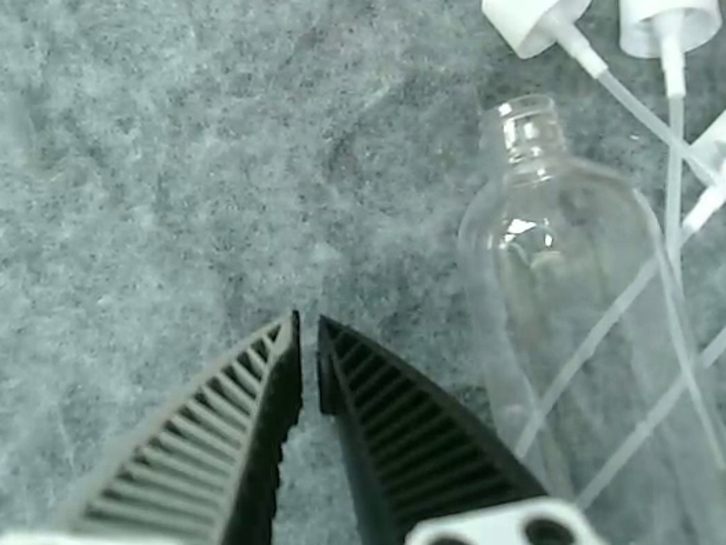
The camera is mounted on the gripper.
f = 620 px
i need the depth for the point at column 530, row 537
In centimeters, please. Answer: approximately 7.7 cm
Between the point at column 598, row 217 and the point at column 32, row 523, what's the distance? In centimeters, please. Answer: approximately 14.8 cm
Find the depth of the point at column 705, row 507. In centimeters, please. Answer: approximately 13.4 cm
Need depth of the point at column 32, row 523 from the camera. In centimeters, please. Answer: approximately 14.2 cm
